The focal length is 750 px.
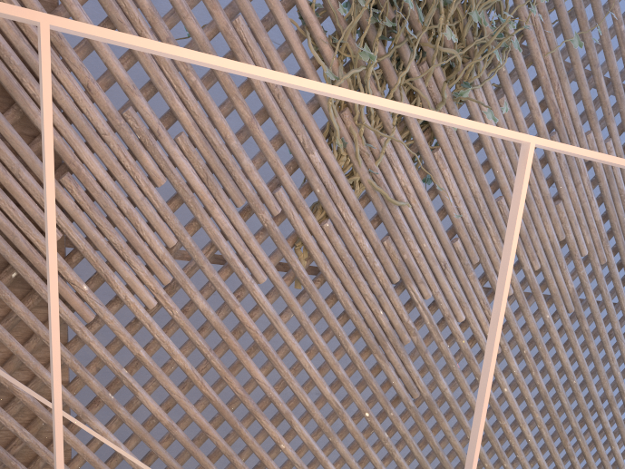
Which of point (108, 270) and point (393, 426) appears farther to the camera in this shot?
point (393, 426)

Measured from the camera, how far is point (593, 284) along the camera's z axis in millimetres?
4974

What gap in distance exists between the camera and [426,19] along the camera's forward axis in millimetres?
2721

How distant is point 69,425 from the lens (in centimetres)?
219

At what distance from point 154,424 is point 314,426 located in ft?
6.37

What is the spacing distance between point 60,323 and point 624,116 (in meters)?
2.27

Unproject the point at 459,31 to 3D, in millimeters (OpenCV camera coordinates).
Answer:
(468, -582, 2841)

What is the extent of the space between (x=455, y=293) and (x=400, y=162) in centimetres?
49

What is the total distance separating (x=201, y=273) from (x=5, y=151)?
6.05 feet

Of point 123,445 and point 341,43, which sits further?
point 341,43

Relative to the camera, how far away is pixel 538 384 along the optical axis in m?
3.14

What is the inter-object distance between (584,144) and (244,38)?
141 cm

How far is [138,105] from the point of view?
2263 millimetres

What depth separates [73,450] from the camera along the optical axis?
3590 mm

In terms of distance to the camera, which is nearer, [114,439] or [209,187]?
[114,439]

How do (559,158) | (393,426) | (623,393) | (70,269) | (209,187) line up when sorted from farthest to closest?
(623,393), (559,158), (393,426), (209,187), (70,269)

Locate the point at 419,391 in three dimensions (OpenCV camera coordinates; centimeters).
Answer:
(40, 53, 282)

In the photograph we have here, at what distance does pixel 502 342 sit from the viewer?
3.01 m

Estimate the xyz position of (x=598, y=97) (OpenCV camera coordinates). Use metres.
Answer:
(1.08, -0.48, 3.28)

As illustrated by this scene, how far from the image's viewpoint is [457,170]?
112 inches

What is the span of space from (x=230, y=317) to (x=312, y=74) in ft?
5.48

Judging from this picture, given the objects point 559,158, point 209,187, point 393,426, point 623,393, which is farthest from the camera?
point 623,393

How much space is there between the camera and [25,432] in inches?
81.5
